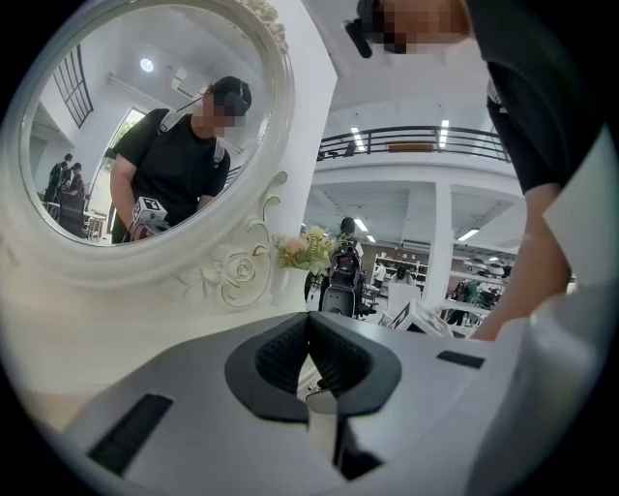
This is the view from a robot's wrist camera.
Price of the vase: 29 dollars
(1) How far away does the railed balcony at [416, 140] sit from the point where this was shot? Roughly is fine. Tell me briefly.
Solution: 80 inches, roughly.
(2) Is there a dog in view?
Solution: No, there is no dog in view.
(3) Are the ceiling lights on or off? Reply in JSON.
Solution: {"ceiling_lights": "on"}
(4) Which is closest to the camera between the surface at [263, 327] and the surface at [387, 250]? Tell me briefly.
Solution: I'd say the surface at [263, 327].
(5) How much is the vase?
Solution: The vase costs 29 dollars.
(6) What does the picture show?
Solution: A fisheye view past a gripper shows an ornate white-framed mirror reflecting a person in a black cap and T-shirt, with flowers and a large white room with a railed upper level behind.
